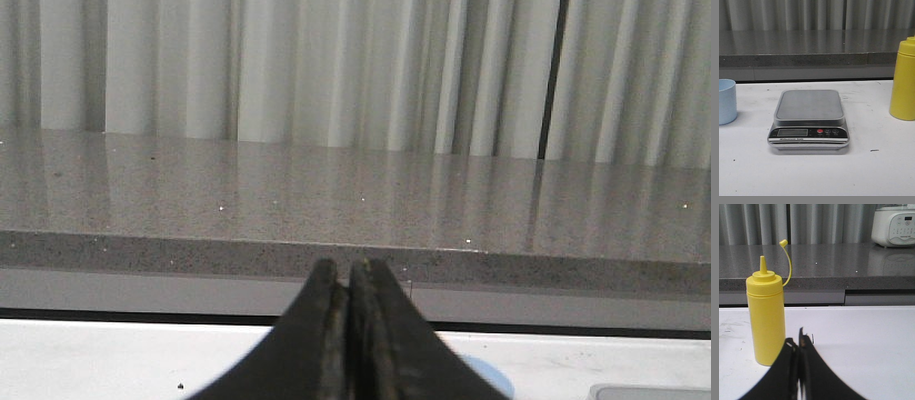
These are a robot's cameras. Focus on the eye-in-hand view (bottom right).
Does the direction the gripper faces take it within 2 inches of the bottle at (765, 314)?
no

What is the depth gap between the gripper fingertips and the bottle at (765, 314), along the approach direction only (inches)?
roughly 8.1 inches

